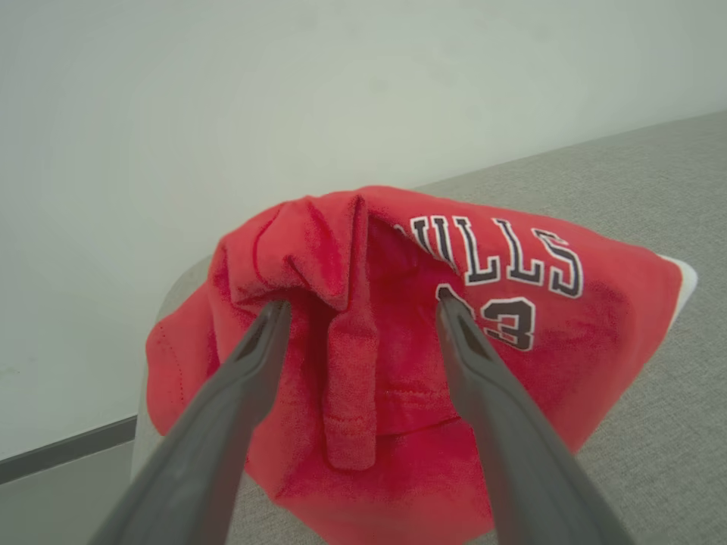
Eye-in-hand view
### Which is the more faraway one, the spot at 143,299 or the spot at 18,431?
the spot at 18,431

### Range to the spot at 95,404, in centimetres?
56.7 cm

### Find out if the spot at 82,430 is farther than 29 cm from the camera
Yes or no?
yes

